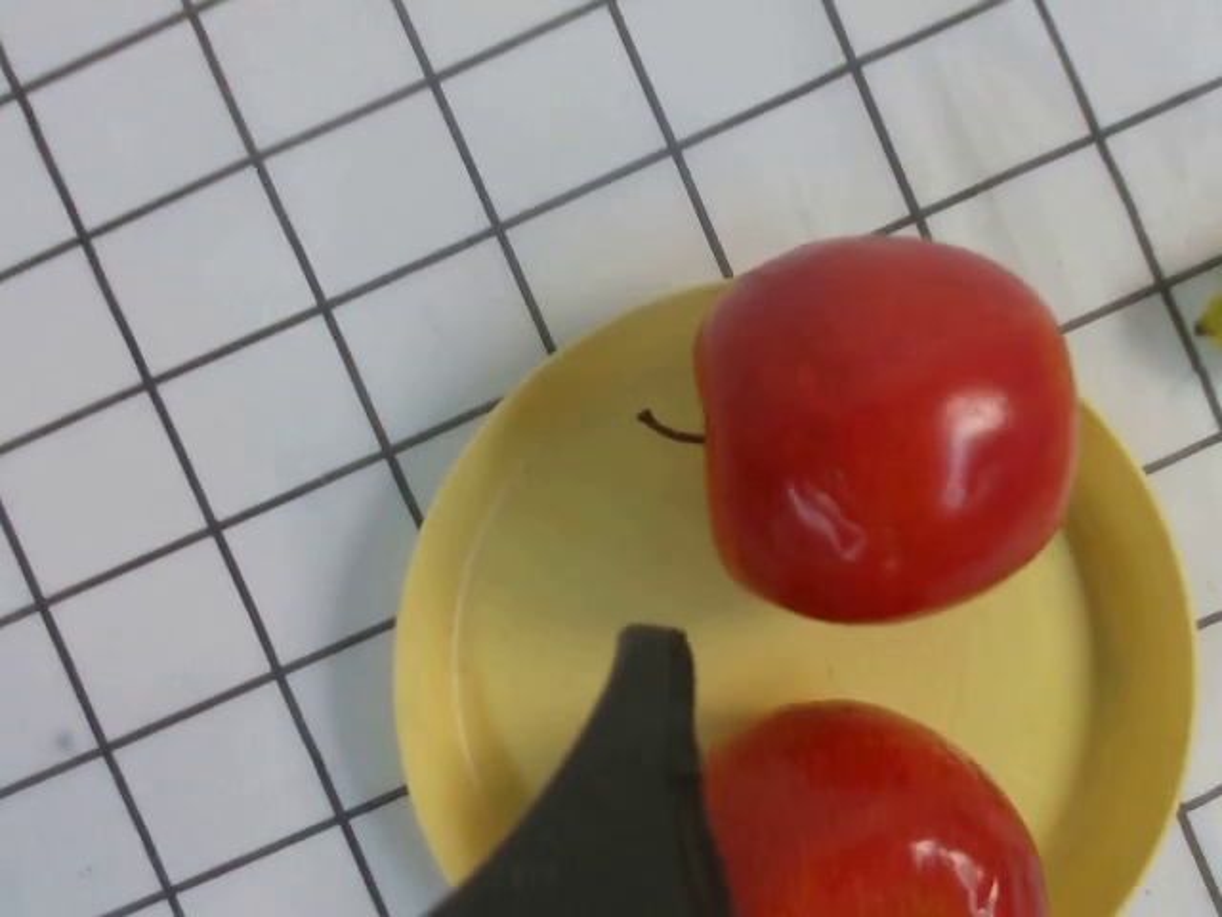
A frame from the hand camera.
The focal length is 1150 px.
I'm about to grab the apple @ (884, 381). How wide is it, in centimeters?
6.6 cm.

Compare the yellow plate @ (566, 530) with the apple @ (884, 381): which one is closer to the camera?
The apple.

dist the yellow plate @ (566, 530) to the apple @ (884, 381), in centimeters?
11.0 cm.

